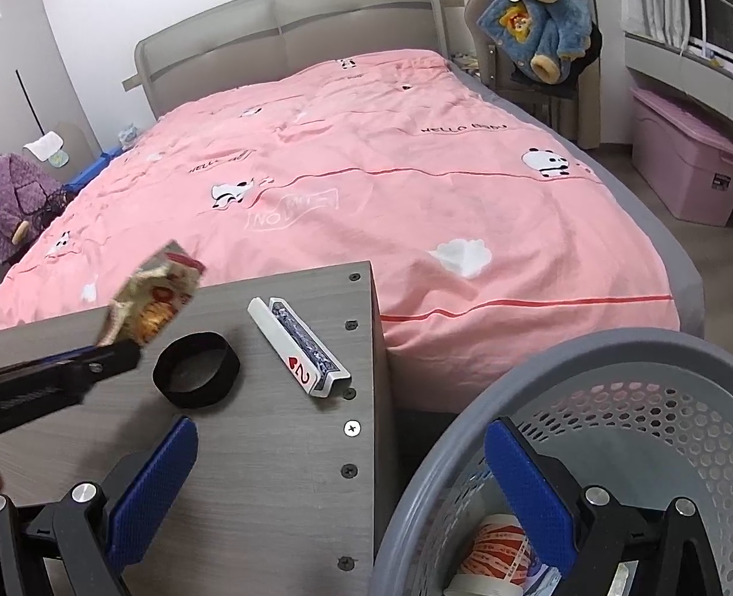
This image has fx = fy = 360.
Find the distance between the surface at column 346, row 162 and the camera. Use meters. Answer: About 0.508 meters.
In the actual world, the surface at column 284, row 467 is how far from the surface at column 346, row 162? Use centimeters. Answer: roughly 44.3 centimeters
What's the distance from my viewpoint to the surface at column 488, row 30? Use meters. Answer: About 1.047 meters from the camera.
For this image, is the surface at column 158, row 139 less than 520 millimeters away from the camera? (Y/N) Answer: N
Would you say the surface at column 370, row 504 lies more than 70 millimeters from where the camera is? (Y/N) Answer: Y
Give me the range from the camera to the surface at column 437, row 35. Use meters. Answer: Roughly 1.677 meters.
